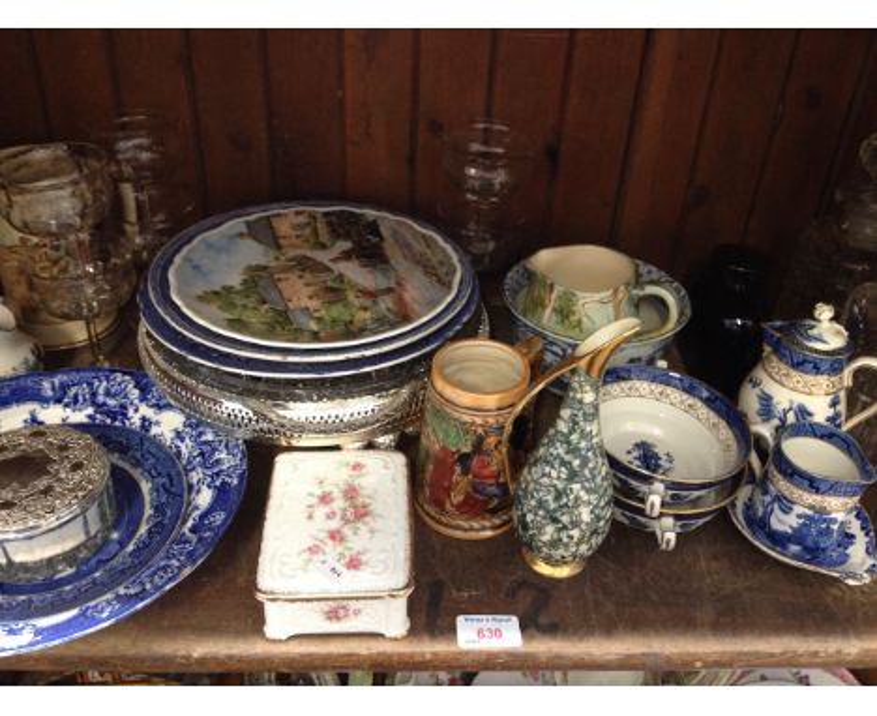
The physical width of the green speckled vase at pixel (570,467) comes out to 5.9 cm.
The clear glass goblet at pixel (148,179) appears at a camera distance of 122.6 cm.
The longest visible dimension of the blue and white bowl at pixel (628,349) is 14.8 cm.
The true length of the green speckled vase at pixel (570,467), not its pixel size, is 17.6 cm.
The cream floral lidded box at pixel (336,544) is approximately 10.4 cm in width.
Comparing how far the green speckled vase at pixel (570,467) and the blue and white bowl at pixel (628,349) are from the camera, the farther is the blue and white bowl.
